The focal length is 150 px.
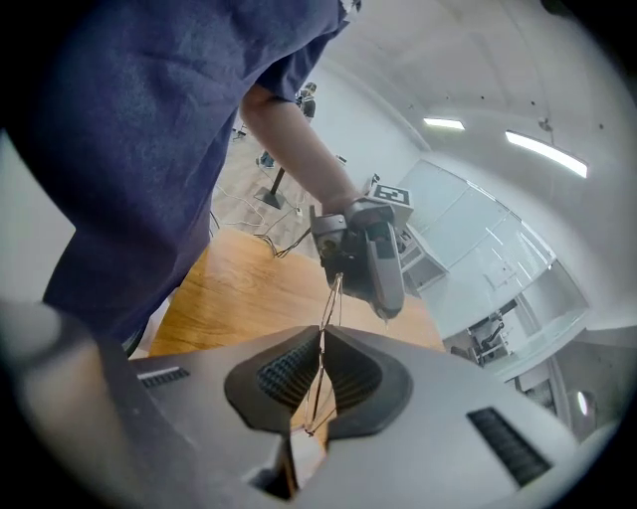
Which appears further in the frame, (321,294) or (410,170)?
(410,170)

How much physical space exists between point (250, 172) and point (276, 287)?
9.067ft

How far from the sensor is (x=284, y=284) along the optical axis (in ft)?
1.227

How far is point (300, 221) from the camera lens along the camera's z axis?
82.32 inches

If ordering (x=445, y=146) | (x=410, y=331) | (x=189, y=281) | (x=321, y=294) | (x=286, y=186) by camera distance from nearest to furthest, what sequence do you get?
(x=189, y=281), (x=321, y=294), (x=410, y=331), (x=286, y=186), (x=445, y=146)

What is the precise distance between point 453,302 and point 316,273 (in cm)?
299.6

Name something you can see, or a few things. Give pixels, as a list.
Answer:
- glasses (331, 295)

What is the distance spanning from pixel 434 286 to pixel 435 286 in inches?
0.94

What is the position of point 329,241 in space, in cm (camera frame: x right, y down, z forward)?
(1.2, -1.8, 21.2)

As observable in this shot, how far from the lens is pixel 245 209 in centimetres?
169.4

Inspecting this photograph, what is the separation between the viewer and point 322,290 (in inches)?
16.85

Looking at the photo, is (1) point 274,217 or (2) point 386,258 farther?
(1) point 274,217

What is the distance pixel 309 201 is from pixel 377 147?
10.896ft

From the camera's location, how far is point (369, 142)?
12.727ft

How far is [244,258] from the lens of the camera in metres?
0.358

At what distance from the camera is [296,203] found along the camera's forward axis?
2.389 metres

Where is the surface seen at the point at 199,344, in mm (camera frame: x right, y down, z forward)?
(-213, 159, 196)

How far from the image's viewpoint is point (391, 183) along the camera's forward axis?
4714mm
